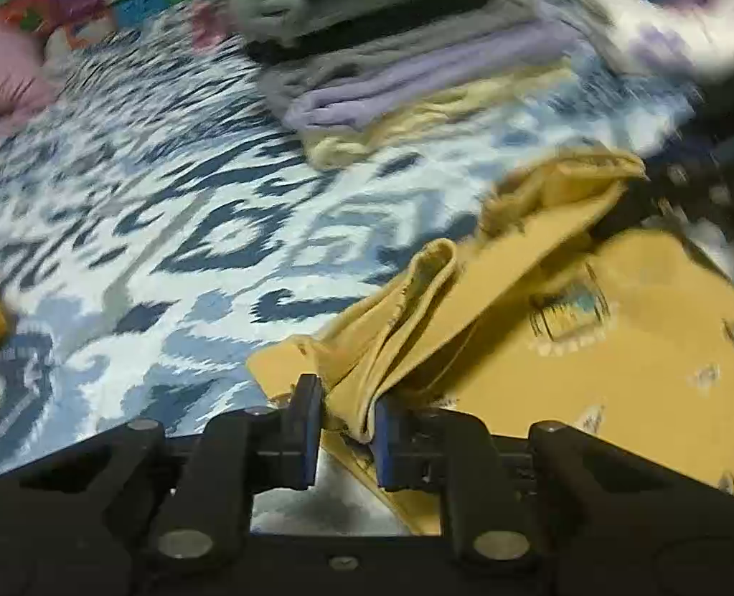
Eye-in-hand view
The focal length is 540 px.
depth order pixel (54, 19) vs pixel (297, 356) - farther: pixel (54, 19)
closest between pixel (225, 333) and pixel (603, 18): pixel (225, 333)
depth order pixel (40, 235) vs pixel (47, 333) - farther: pixel (40, 235)
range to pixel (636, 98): 37.8 cm
